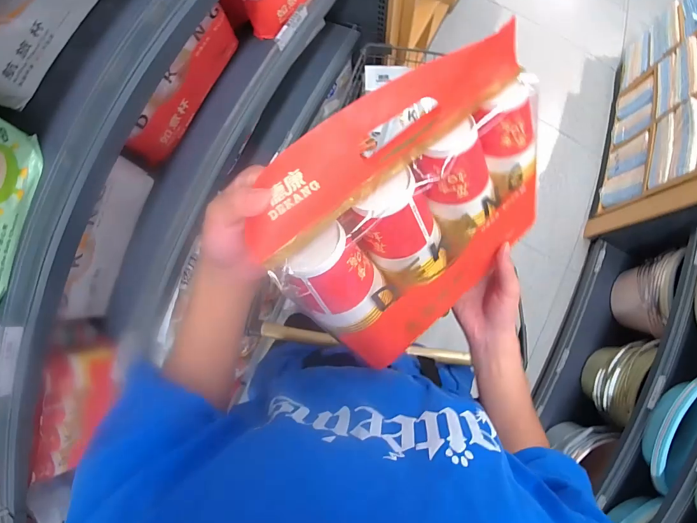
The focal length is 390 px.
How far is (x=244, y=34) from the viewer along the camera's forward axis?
2.292 ft

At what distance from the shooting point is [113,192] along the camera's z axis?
574mm

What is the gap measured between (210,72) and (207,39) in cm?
7.8

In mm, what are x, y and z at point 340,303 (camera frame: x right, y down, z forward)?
(-7, 35, 328)

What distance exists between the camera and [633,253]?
4.465ft

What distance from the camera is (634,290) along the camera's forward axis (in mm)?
1285

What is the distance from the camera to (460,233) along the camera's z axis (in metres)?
0.363

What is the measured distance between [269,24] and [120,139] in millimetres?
419

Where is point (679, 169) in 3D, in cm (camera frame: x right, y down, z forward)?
(114.8, -30.8, 97.1)

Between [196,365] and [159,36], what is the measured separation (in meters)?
0.376

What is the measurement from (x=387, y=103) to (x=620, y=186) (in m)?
1.692

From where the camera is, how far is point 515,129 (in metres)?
0.313

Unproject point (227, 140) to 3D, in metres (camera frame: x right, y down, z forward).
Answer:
(-0.221, -0.217, 0.664)

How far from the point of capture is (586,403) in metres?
1.446

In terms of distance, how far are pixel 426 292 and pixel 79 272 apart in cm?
55.0

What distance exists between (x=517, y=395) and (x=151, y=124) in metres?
0.693

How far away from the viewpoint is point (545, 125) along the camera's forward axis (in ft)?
5.614

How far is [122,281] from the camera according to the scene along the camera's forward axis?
0.654 metres
